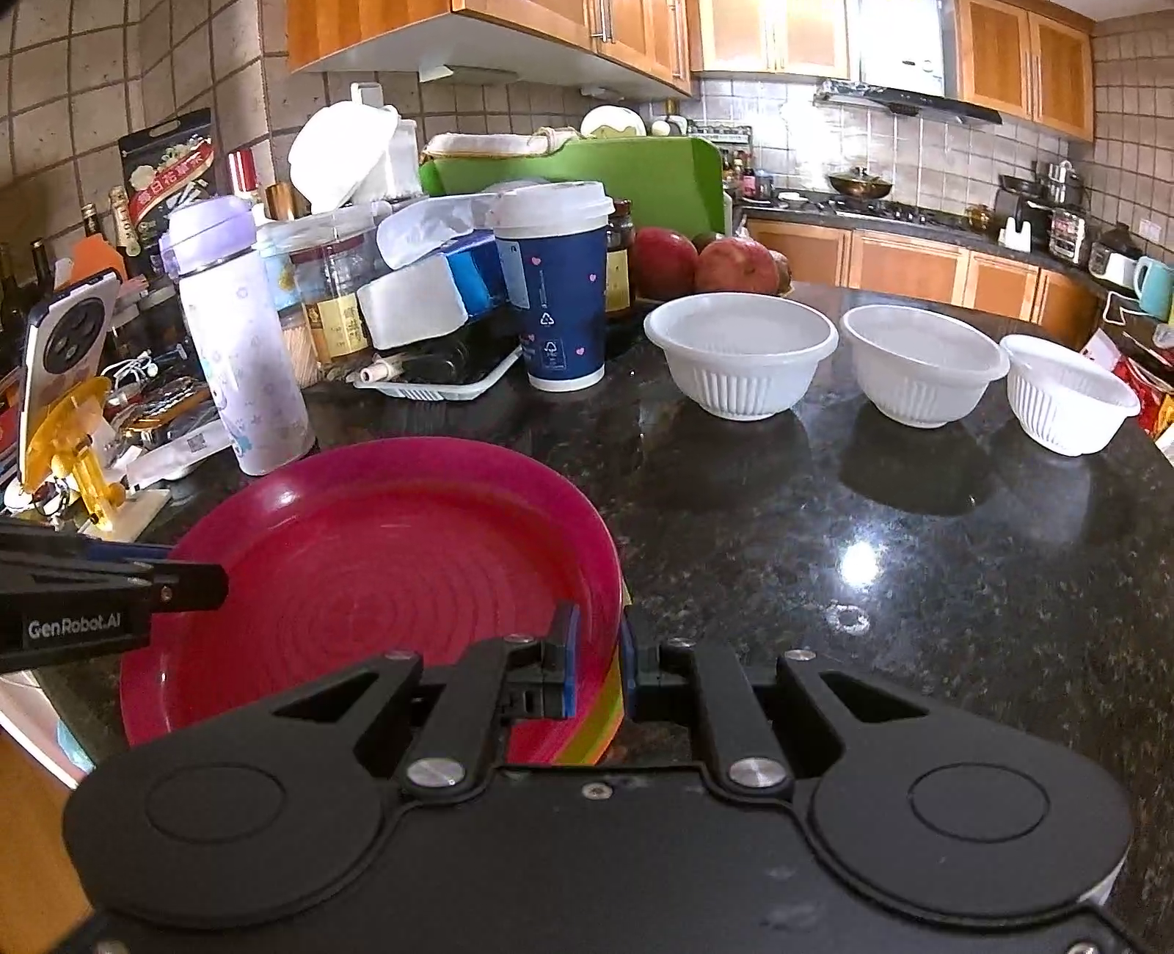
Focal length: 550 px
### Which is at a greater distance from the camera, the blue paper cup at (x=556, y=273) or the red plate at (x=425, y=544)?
the blue paper cup

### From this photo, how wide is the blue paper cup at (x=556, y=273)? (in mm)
68 millimeters

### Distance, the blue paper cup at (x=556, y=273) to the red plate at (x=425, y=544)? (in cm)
22.7 centimeters

